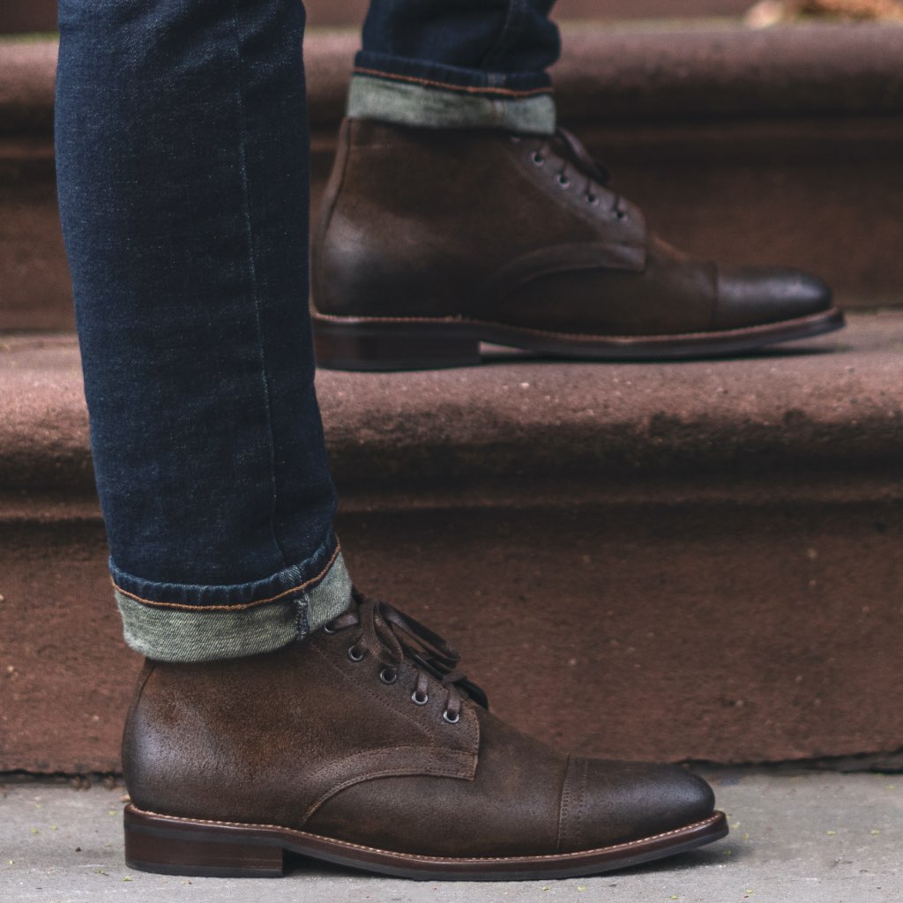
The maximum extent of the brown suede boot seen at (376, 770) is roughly 31.2 cm.
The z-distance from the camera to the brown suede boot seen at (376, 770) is 91.8 cm.
